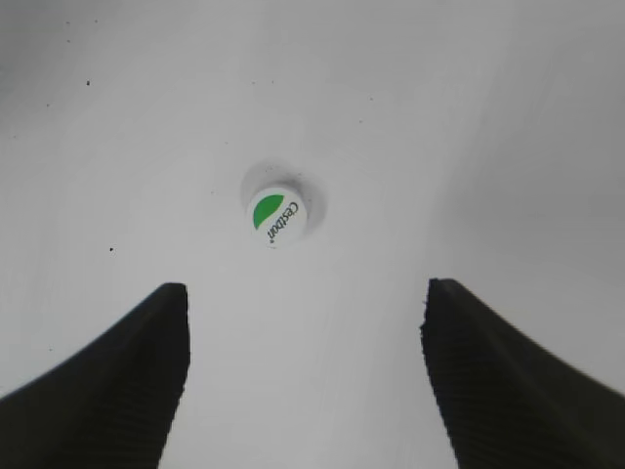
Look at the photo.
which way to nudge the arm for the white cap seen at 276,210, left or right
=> left
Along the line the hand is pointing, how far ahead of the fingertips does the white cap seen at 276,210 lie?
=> 0.11 meters
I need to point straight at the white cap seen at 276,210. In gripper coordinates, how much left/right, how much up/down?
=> left by 0.01 meters; down by 0.02 meters
